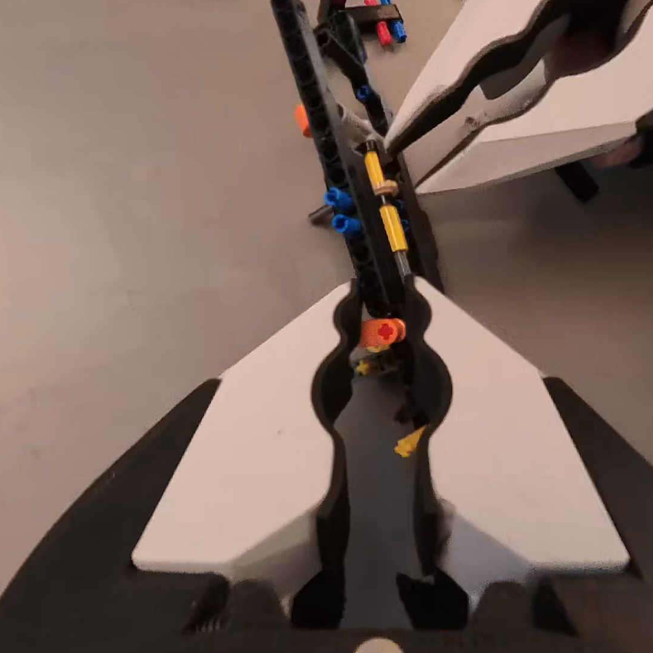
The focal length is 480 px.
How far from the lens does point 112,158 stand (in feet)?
0.616

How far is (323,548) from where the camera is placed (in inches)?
2.86

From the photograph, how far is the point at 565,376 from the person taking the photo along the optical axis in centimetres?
20.2

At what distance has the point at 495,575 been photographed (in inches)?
2.45

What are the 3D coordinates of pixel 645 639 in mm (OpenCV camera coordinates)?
(37, 36, 50)

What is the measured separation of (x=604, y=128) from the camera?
12.9cm

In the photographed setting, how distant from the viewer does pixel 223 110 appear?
200 millimetres

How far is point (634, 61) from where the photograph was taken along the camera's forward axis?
0.127 meters

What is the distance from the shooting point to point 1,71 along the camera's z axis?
0.188m

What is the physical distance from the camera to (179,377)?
0.572 ft
